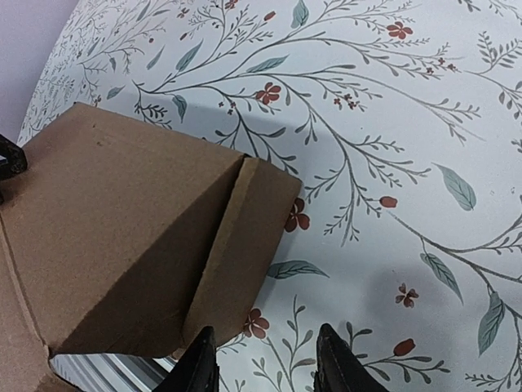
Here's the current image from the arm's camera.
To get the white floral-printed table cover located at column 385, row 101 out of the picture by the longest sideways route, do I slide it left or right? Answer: left
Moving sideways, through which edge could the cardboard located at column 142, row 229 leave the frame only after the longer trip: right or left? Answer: right
